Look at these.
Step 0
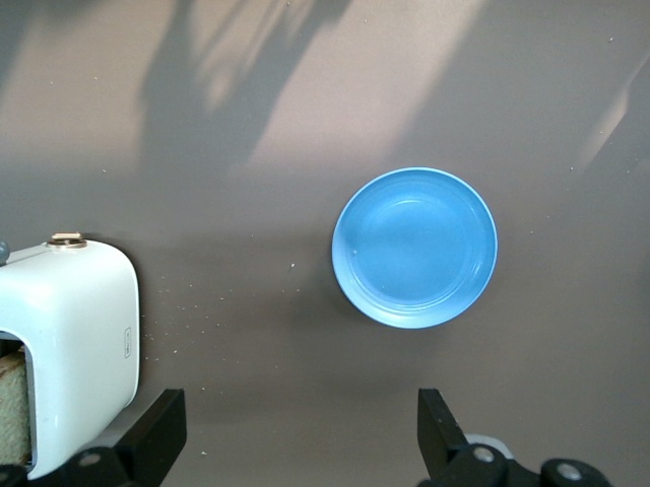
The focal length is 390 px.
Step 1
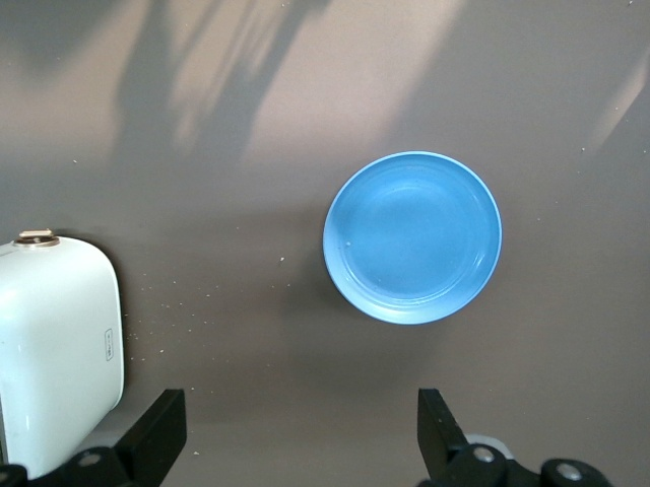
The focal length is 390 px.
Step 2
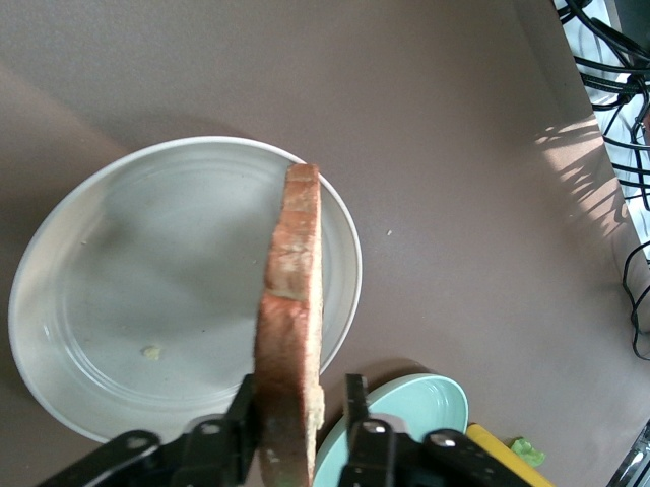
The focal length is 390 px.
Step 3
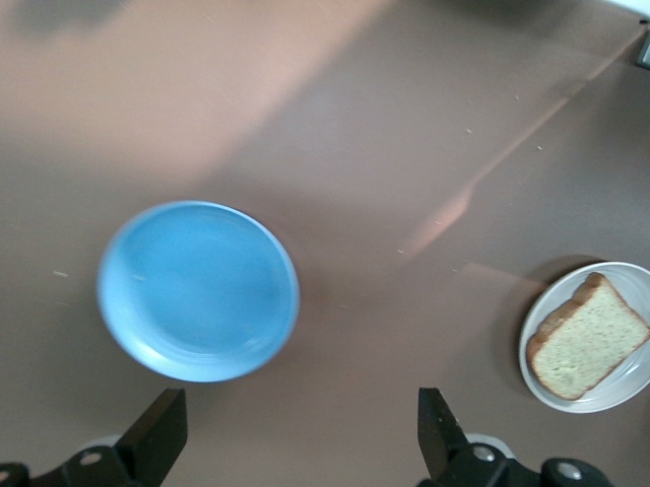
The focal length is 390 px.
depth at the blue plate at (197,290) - 427 millimetres.
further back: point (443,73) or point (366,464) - Point (366,464).
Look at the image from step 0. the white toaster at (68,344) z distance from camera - 366 millimetres.
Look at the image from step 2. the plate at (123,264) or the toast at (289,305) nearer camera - The toast.
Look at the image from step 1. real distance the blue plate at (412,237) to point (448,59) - 197 millimetres.
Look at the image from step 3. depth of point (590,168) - 447 millimetres.
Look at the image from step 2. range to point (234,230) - 245 millimetres.
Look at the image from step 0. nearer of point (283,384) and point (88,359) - Point (88,359).
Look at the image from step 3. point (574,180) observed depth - 448 millimetres.
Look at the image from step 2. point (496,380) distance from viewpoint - 509 millimetres.
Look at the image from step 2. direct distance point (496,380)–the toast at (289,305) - 478 millimetres.
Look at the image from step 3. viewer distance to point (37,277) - 410 millimetres.
